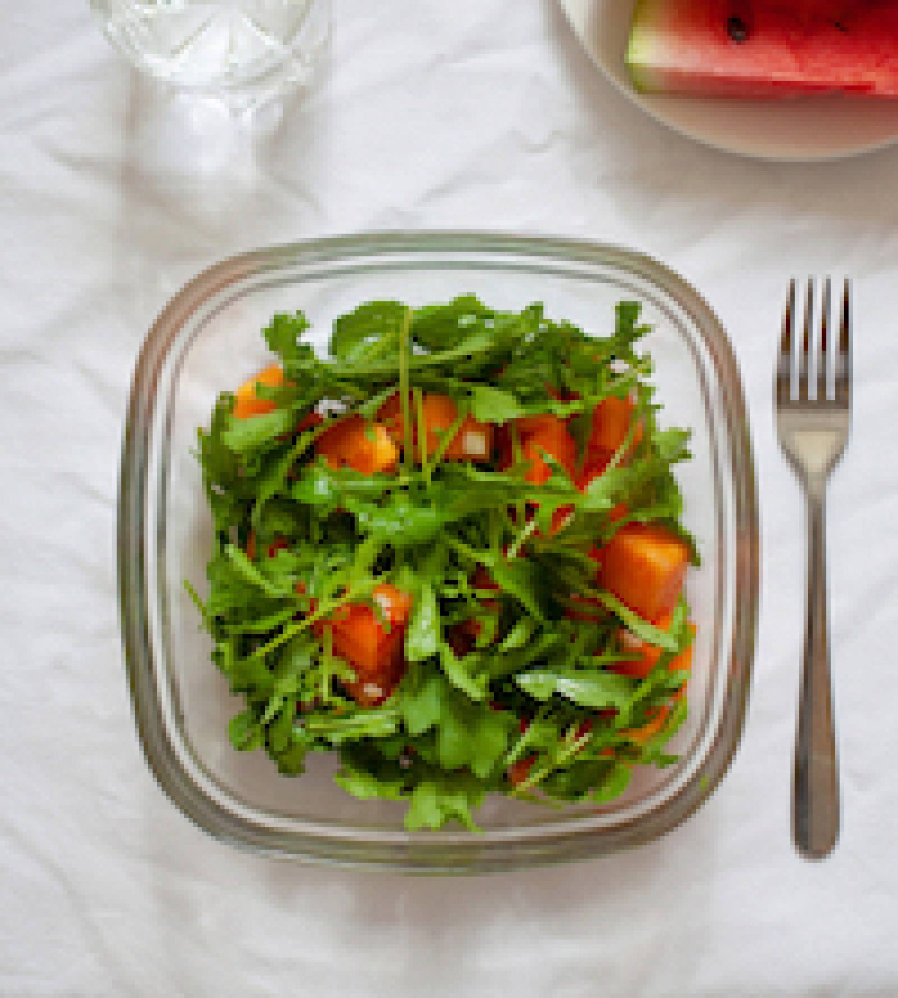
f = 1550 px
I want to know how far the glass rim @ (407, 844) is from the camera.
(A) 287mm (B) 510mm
B
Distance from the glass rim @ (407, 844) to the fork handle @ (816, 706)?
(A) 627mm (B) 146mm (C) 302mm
B
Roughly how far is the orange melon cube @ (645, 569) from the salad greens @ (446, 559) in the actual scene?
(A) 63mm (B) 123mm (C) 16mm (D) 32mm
A
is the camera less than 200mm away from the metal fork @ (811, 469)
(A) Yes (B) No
B
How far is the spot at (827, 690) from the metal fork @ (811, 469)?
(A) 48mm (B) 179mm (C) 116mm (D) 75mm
D
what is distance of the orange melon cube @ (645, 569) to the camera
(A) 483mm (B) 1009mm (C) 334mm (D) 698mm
A
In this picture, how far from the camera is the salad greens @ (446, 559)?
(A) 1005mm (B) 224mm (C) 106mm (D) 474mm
D
